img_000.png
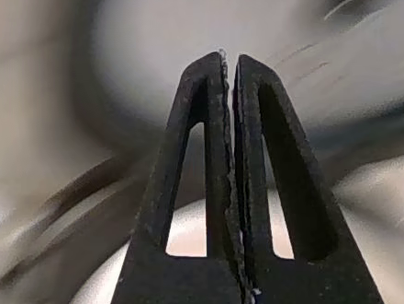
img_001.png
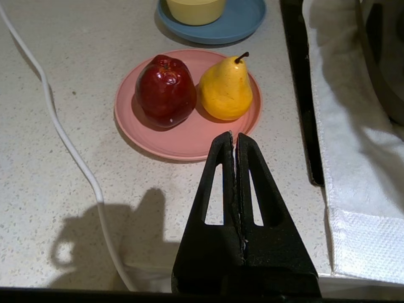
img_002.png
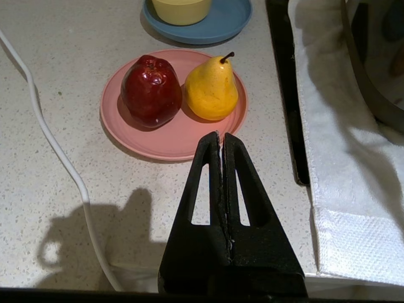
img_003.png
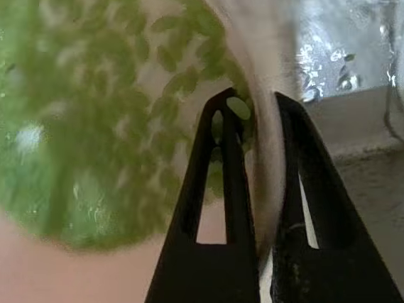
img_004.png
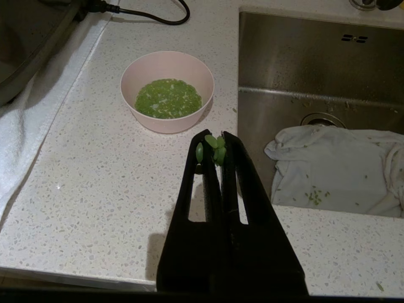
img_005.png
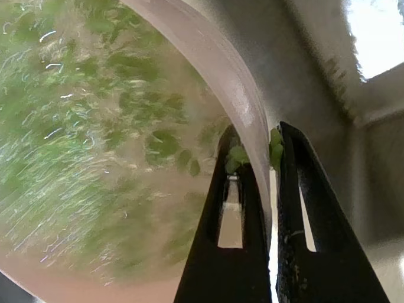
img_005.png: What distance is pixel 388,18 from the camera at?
Approximately 40.6 cm
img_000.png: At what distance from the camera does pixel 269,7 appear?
Approximately 25.5 cm
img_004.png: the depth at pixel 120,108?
Approximately 37.8 cm
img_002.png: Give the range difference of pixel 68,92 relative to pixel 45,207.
Approximately 9.2 cm
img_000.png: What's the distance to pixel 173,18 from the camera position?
Approximately 24.6 cm
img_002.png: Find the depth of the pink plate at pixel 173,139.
Approximately 36.1 cm
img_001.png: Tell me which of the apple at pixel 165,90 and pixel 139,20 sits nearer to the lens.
The apple at pixel 165,90
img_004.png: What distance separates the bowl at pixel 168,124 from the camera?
Approximately 33.1 cm
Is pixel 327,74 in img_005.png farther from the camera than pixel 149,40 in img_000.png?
Yes
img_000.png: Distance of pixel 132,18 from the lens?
Approximately 24.1 cm
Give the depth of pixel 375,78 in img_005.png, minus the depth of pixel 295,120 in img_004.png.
-22.3 cm
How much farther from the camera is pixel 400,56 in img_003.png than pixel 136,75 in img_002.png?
5.9 cm
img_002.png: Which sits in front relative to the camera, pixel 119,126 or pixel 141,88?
Pixel 141,88
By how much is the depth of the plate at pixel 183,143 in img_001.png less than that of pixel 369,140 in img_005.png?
8.3 cm
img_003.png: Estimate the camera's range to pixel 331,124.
Approximately 39.8 cm
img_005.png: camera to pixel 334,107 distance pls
Approximately 47.0 cm
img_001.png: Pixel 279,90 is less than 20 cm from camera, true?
No
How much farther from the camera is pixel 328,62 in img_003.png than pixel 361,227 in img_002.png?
6.5 cm
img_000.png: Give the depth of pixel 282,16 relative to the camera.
Approximately 26.3 cm
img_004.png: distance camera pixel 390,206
Approximately 58.7 cm
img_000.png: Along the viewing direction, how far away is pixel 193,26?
Approximately 25.2 cm
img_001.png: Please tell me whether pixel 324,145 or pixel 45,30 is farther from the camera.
Pixel 45,30
